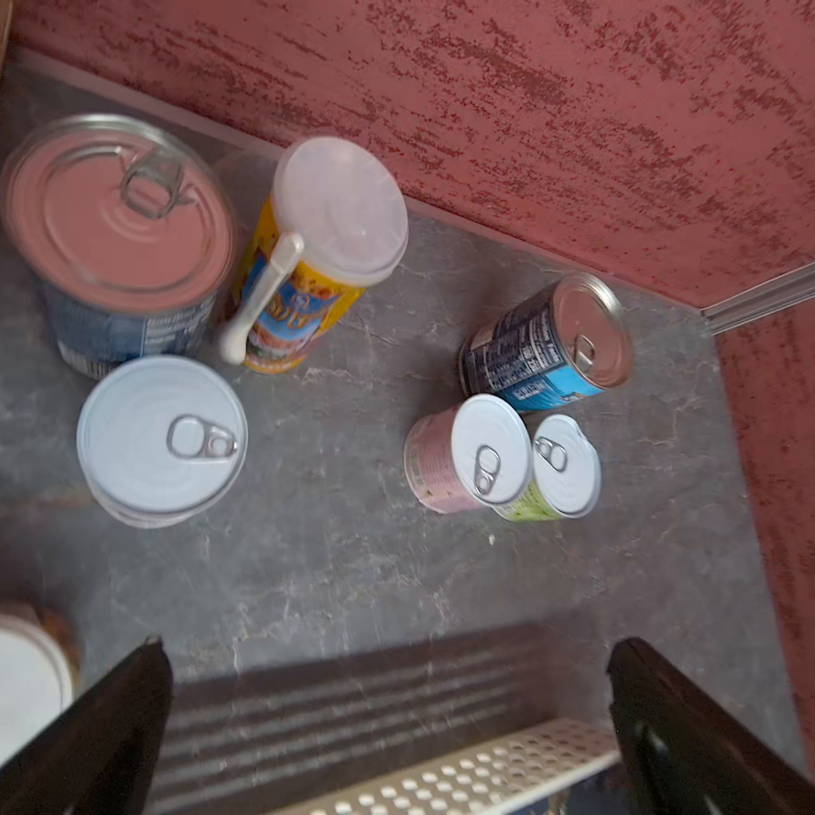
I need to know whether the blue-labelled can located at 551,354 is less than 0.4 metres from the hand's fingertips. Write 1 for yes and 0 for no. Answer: 1
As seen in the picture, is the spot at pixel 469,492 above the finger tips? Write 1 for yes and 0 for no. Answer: 1.
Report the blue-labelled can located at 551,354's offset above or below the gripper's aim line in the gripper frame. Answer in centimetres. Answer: 2.8 centimetres down.
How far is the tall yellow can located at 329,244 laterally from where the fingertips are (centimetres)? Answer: 2.6 centimetres left.
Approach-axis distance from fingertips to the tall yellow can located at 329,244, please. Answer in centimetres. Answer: 14.3 centimetres.
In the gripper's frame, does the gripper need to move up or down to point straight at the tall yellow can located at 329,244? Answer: Up.
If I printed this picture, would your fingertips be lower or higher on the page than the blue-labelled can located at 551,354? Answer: Lower.
